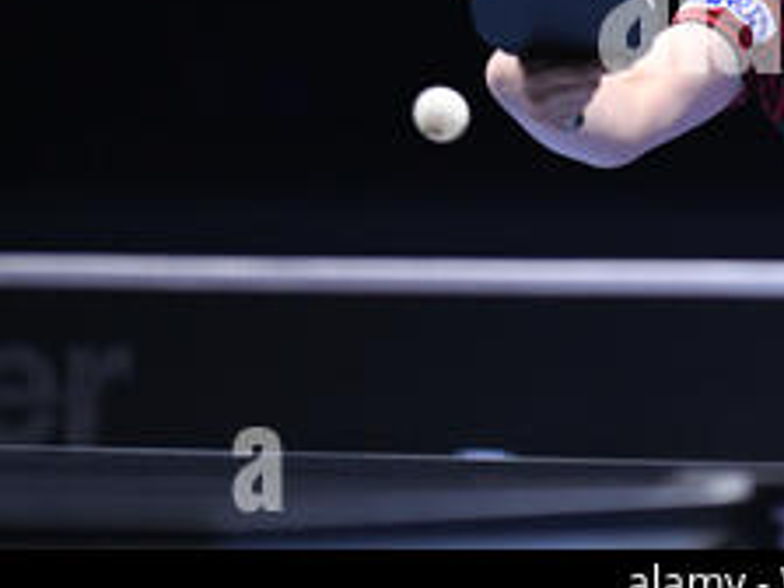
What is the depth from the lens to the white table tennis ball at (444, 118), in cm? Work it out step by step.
Opposite edges: (410, 115), (471, 115)
Real span across the line of sight ≈ 6.0 cm
Span in pixels = 471 − 410 = 61 px
Focal length ≈ 4240 px
Depth = focal length × real span / span in pixels = 4240 × 6.0 / 61 = 417.0 cm
